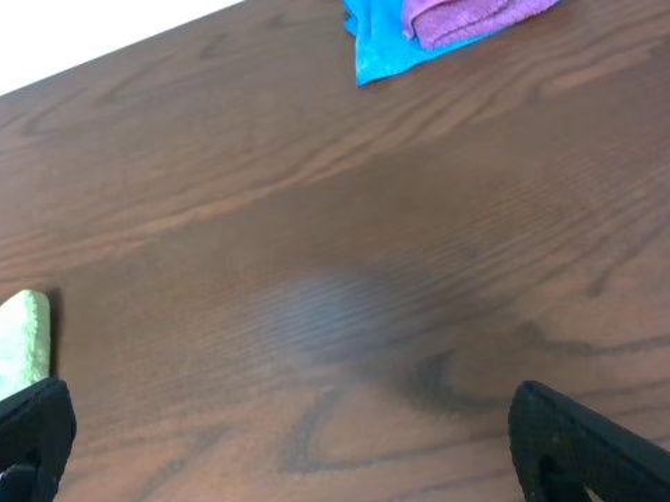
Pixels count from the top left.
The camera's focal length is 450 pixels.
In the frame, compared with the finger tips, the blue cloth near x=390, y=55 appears higher.
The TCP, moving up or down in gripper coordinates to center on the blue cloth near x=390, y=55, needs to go 6 centimetres up.
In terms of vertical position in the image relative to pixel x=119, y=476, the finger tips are further up.
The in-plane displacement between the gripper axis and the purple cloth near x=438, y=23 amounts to 15 centimetres right and 9 centimetres up.
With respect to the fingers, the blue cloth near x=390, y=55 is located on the right.
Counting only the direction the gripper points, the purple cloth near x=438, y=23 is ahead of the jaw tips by 41 centimetres.
